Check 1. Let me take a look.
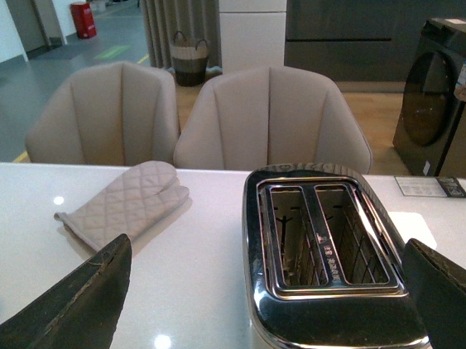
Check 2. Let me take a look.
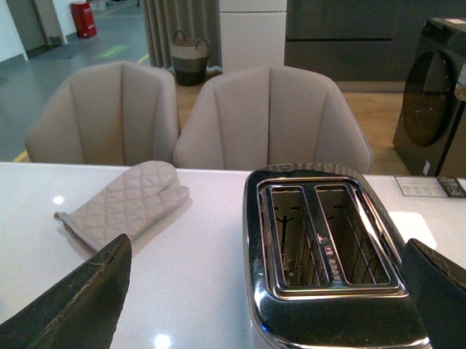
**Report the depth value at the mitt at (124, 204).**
630 mm

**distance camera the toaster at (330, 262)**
297 mm

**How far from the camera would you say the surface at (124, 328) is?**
447 mm

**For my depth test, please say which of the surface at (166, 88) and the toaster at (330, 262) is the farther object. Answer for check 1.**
The surface at (166, 88)

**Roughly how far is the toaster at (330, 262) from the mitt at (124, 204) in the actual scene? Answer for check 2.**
446 mm

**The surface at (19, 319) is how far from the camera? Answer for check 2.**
66 mm

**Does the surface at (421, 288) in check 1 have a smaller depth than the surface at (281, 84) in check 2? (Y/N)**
Y

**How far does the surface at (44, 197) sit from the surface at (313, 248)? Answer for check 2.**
616 mm

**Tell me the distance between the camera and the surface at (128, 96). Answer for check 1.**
976 mm

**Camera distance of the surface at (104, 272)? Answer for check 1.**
81 mm

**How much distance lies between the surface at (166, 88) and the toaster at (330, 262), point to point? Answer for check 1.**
748 mm

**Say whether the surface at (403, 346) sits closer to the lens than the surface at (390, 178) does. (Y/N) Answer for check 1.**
Y

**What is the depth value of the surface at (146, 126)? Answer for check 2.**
955 mm

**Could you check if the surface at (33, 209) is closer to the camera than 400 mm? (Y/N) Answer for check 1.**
N

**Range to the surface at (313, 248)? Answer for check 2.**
326 mm

